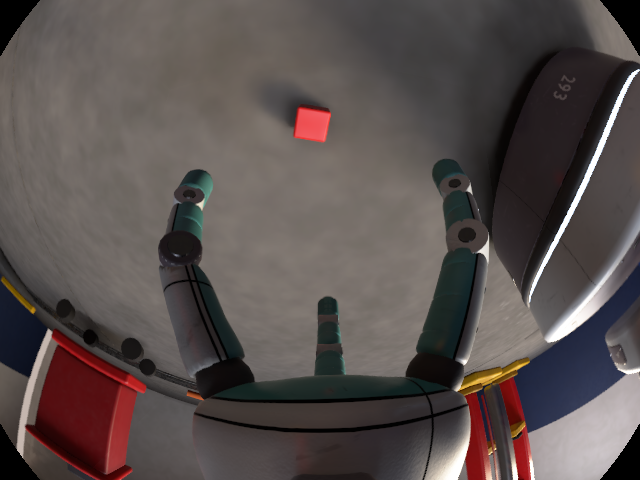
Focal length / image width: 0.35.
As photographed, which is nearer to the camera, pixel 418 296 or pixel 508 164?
pixel 508 164

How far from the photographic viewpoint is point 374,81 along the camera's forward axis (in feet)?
0.663

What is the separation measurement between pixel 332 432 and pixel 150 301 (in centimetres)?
70.8

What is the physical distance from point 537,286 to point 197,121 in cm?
49.5

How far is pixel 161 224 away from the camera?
1.070 feet

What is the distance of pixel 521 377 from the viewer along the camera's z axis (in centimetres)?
274.5

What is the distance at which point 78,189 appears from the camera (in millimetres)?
254

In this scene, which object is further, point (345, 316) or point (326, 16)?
point (345, 316)

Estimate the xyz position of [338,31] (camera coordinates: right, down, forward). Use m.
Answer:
(0.020, -0.223, 0.163)

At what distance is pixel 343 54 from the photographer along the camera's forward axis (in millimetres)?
182

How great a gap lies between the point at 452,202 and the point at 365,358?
836 millimetres

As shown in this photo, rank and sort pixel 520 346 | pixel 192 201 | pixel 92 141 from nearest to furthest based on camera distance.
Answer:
1. pixel 192 201
2. pixel 92 141
3. pixel 520 346

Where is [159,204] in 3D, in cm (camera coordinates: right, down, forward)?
(-26.7, -5.9, 29.9)

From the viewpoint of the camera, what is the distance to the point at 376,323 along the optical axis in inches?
21.86

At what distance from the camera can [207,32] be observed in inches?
5.88

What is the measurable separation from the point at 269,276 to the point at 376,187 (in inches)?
10.07

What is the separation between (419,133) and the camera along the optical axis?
0.242 m

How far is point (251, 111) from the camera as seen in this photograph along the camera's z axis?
223 mm

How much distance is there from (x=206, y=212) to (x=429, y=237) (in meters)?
0.374

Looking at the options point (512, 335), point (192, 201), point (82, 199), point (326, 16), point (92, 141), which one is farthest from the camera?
point (512, 335)

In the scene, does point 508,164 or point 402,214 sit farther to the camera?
point 402,214

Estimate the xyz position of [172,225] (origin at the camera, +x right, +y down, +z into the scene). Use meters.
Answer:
(-0.051, -0.005, 0.065)

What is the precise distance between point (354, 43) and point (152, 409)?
7.060 metres
